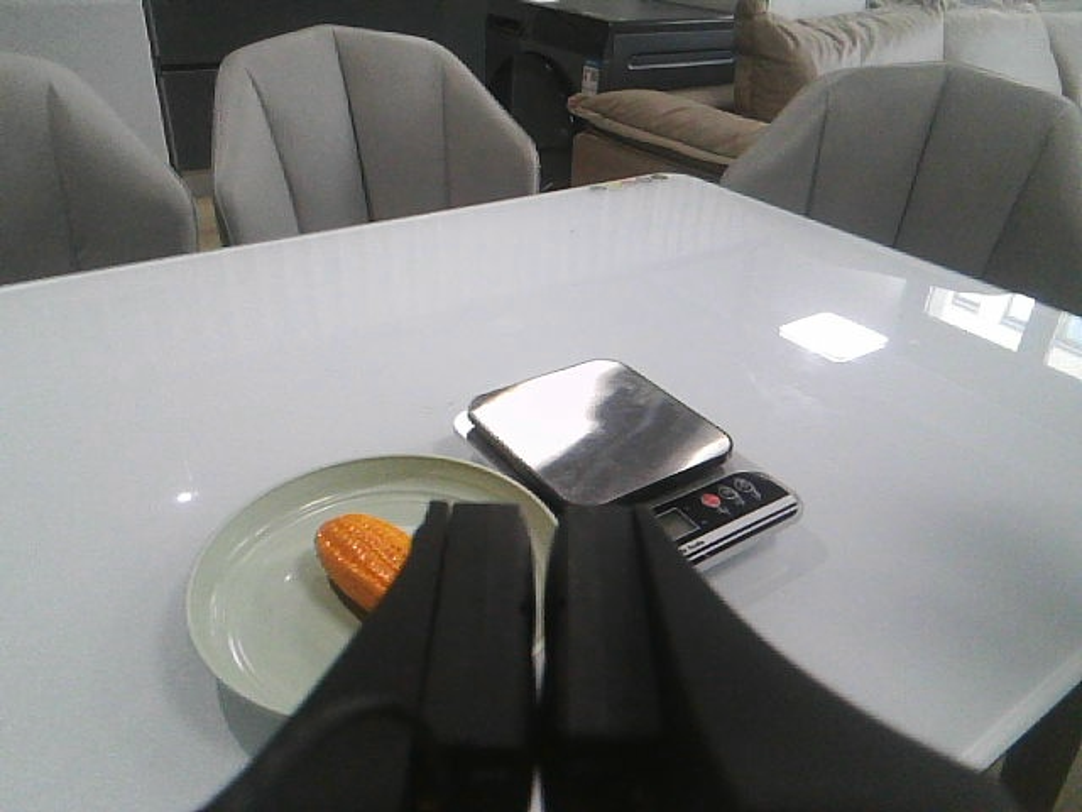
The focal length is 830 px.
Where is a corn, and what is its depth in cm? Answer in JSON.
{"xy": [362, 550], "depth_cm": 42.8}
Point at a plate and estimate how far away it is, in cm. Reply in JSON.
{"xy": [267, 621], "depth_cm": 42.4}
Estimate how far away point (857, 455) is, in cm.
59.9
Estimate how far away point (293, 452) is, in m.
0.574
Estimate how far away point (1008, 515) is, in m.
0.547
